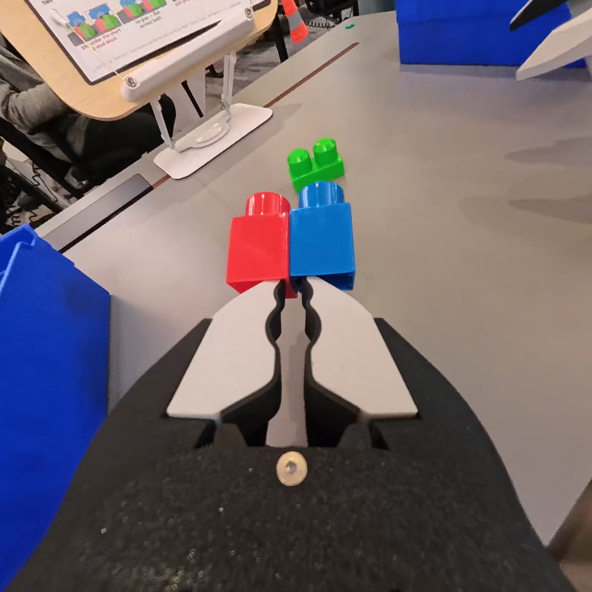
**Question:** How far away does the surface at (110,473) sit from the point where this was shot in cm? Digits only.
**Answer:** 5.2

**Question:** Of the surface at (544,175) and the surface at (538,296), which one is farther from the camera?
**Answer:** surface at (544,175)

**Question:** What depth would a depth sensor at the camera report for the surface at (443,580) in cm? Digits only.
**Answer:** 3.7

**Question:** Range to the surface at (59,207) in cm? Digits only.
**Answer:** 195.3

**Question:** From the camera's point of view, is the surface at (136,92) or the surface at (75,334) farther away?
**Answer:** surface at (136,92)

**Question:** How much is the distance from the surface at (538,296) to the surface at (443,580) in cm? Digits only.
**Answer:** 19.9

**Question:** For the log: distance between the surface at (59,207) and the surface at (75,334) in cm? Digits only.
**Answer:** 250.5

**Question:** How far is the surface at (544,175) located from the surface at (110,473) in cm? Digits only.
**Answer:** 33.8

